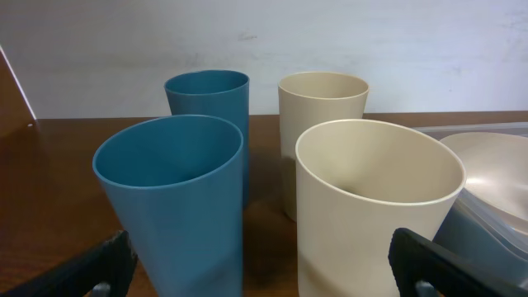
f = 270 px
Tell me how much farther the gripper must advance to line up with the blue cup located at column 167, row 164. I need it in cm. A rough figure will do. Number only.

11

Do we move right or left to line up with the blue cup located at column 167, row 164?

left

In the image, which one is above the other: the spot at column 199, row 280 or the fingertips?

the fingertips

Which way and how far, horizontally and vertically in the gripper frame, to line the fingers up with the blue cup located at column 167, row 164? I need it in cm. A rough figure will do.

7 to the left, 3 down

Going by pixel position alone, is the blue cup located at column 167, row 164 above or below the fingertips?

above

